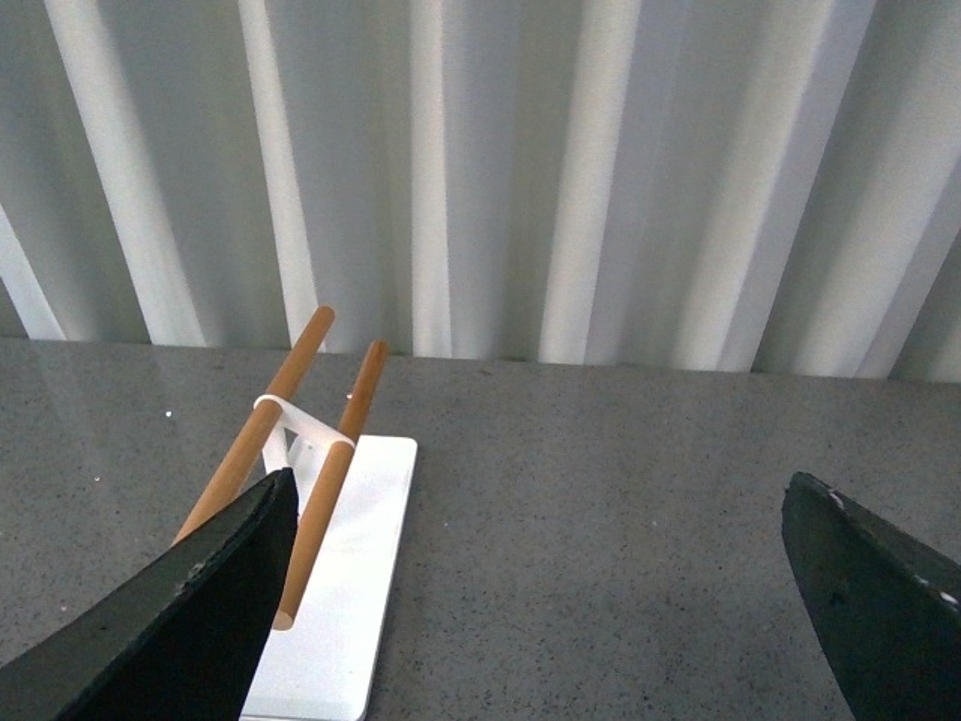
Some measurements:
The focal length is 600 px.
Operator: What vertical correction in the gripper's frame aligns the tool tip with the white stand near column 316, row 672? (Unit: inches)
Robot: You'd move 10.6 inches down.
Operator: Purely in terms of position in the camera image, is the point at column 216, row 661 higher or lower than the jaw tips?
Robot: The point at column 216, row 661 is lower in the camera image.
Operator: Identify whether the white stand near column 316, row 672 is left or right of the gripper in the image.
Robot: The white stand near column 316, row 672? left.
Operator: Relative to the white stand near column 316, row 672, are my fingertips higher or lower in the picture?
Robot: The fingertips are higher in the picture.
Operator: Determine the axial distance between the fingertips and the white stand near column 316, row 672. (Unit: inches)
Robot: Around 5.6 inches forward.
